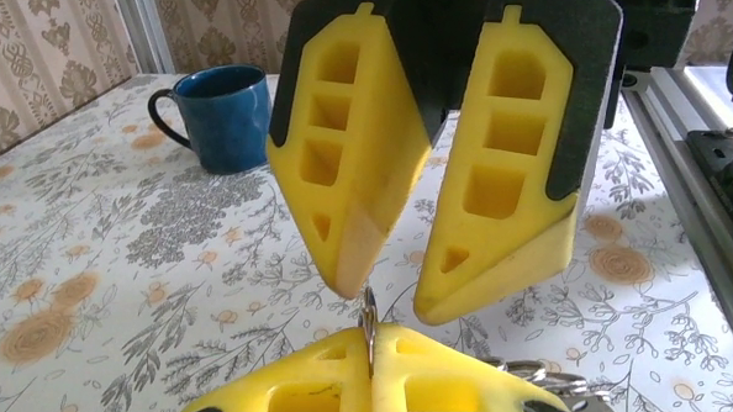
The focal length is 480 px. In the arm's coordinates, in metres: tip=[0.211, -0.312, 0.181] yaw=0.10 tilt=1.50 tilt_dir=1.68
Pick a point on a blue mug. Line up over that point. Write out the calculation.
Blue mug: pixel (223, 100)
Where the gripper would land: below the image
Offset right in the image ≈ -0.136 m
Offset up in the image ≈ 0.340 m
Image right, in the arm's axes = (cos(yaw), sin(yaw)) = (cos(0.10), sin(0.10)) = (0.995, 0.100)
Image up, in the arm's axes = (-sin(yaw), cos(yaw)) = (-0.100, 0.995)
Move = offset right × image right + offset up × image up = -0.136 × (0.995, 0.100) + 0.340 × (-0.100, 0.995) = (-0.169, 0.325) m
New position = tip + move = (0.211, -0.312) + (-0.169, 0.325) = (0.042, 0.013) m
Distance to move = √((-0.169)² + 0.325²) = 0.366 m
Lined up before the move (within 0.02 m)? 0.366 ≥ 0.02, so no
